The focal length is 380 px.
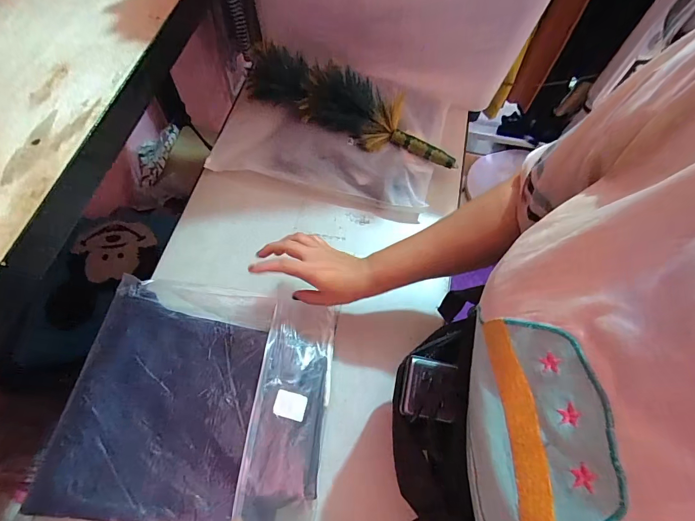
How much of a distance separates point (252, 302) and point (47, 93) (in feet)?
1.250

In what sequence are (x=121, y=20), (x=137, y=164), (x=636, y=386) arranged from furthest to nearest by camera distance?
(x=137, y=164) > (x=121, y=20) > (x=636, y=386)

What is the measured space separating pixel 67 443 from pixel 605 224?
0.570 metres

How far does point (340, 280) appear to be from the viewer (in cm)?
46.8

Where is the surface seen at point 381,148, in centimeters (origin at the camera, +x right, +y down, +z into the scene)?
(5.6, -19.0, 66.1)

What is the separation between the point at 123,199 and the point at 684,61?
1207mm

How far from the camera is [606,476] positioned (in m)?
0.179

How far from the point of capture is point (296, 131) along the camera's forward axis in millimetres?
657

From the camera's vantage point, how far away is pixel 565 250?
228 millimetres

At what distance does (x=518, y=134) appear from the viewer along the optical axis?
5.164 feet

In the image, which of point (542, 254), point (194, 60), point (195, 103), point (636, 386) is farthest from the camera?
point (195, 103)

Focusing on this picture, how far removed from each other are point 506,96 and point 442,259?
44.65 inches

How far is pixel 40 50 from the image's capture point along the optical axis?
52.2 centimetres

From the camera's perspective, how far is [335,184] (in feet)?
2.094

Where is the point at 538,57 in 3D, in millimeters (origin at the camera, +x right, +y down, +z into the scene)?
(574, -610, 1206)

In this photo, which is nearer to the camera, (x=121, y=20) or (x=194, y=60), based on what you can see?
(x=121, y=20)

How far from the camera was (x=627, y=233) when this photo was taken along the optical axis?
20.6 centimetres

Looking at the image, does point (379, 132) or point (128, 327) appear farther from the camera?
point (379, 132)

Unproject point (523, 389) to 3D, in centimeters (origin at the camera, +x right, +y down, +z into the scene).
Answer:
(10.7, 7.9, 23.1)

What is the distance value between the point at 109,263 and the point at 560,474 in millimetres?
920

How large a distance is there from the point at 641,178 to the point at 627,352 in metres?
0.112

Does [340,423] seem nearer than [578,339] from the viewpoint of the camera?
No

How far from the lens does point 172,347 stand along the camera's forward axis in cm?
47.8
